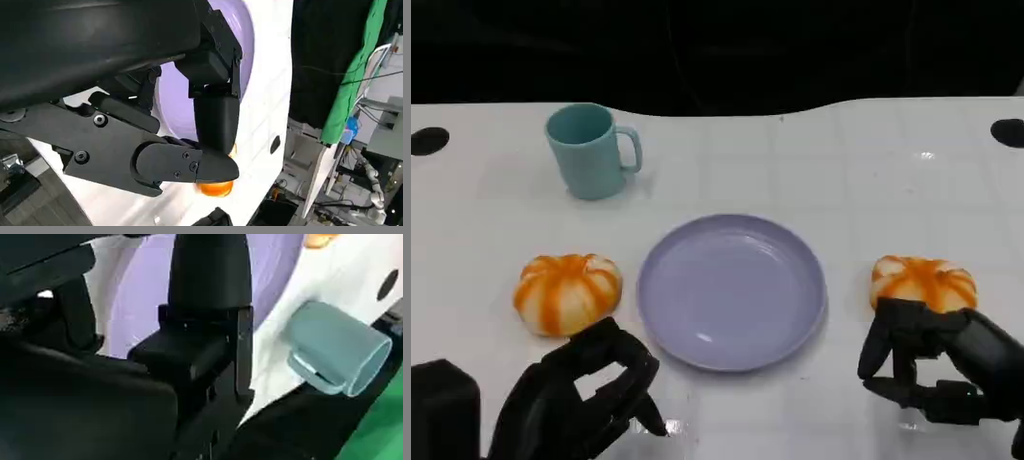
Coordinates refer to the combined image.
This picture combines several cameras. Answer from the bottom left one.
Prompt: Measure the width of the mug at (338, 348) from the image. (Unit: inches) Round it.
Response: Best guess: 4 inches.

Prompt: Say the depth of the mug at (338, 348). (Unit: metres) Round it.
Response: Close to 0.48 metres.

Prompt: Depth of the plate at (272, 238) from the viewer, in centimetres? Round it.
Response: Its depth is about 38 centimetres.

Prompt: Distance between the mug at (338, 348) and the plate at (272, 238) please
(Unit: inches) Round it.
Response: Roughly 7 inches.

